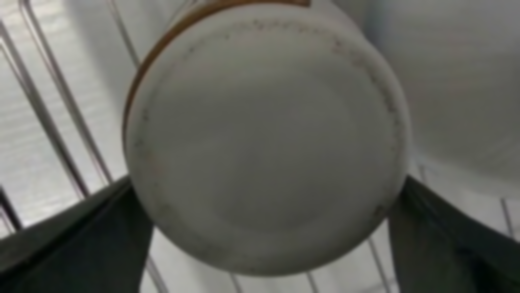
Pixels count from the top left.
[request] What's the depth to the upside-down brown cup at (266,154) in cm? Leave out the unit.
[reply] 11.5
